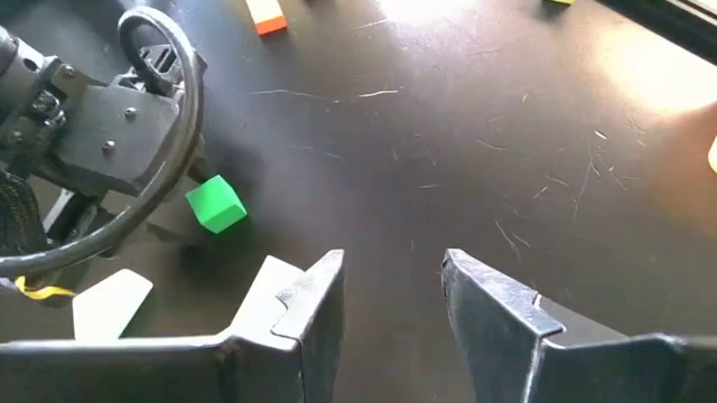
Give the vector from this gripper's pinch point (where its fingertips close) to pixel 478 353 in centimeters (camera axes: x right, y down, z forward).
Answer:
(1.6, 1.6, -2.6)

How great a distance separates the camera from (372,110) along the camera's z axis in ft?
1.117

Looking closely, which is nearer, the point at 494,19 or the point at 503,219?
the point at 503,219

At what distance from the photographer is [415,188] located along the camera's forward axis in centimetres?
31.2

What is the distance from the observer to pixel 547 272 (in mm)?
286

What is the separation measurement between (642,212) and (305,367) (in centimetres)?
34.2

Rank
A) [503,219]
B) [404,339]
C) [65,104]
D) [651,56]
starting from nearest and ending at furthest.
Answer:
[65,104] → [404,339] → [503,219] → [651,56]

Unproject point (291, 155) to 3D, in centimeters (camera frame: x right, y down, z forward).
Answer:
(-6.6, -4.2, 32.6)

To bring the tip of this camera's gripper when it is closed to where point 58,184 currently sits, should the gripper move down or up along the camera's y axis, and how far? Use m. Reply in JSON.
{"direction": "up", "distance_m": 0.029}

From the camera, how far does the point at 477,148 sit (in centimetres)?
32.4

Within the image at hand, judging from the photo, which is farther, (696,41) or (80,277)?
(696,41)

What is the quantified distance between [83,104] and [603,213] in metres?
0.375

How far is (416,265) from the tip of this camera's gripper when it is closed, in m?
0.185

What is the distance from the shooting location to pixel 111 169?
0.186 meters

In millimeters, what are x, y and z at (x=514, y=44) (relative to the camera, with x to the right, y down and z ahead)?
(151, -160, 365)

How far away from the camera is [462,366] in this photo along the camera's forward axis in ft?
0.865

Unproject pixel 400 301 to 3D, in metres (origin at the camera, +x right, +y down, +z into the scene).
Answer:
(0.027, 0.077, 0.280)

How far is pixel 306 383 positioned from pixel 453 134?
11.67 inches

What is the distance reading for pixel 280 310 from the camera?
0.222ft

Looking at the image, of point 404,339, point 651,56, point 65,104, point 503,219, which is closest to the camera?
point 65,104

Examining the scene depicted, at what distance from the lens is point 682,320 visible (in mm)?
272

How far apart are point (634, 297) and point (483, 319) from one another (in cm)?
27.4

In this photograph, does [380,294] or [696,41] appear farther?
[696,41]

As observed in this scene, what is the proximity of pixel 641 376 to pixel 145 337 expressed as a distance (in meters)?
0.320

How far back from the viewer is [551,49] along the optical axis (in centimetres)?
36.1

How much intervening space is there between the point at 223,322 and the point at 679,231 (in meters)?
0.374

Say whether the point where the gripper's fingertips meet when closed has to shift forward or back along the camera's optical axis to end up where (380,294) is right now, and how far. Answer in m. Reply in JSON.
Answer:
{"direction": "forward", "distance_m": 0.173}
